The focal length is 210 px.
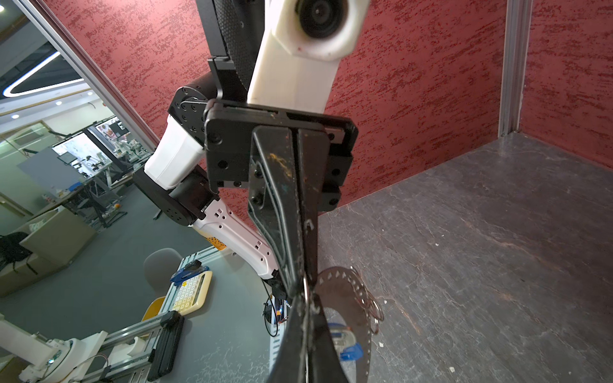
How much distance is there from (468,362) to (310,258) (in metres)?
0.45

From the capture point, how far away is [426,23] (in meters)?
0.55

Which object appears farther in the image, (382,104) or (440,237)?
(382,104)

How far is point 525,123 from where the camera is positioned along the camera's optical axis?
0.65 m

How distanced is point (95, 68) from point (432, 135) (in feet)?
3.18

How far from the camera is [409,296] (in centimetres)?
46.6

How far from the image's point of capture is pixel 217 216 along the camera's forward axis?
17.15 inches

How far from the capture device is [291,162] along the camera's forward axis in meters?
0.12

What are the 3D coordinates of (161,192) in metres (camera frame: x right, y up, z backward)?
(-0.244, -0.011, -0.372)

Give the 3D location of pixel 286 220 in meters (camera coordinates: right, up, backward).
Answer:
(-0.007, -0.015, -0.100)

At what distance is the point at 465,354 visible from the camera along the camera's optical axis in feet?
1.20

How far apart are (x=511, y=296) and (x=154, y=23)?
0.92 m

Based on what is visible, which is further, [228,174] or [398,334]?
[398,334]

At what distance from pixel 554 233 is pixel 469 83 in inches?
16.62

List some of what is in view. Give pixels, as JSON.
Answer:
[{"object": "blue tag", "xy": [345, 341]}]

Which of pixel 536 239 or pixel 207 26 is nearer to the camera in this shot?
pixel 207 26

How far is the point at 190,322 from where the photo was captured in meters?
0.67

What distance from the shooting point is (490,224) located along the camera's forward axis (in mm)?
501
